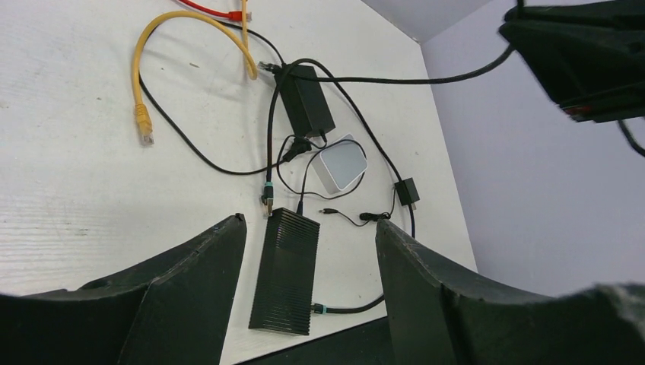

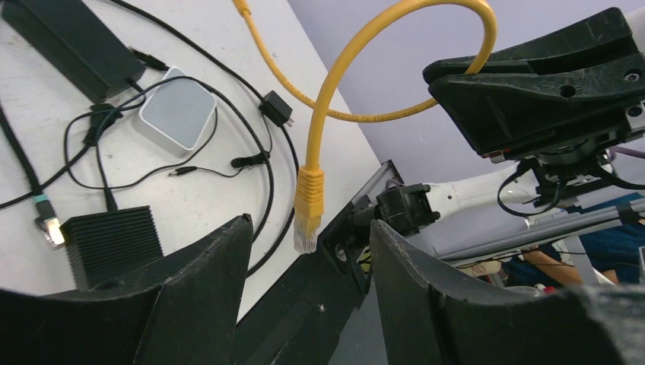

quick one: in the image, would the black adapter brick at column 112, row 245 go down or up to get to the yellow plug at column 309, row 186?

up

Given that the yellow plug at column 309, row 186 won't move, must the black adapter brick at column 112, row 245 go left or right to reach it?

right

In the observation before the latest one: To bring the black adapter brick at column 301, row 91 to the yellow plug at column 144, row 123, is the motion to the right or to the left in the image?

left

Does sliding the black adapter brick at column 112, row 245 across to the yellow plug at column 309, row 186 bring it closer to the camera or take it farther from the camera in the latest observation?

closer

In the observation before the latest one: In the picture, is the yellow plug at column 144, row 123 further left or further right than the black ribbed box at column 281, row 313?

left

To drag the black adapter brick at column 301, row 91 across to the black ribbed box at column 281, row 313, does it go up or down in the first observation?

down

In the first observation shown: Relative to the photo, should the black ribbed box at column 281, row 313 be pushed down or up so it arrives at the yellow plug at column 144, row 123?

up

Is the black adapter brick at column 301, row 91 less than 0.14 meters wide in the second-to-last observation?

yes

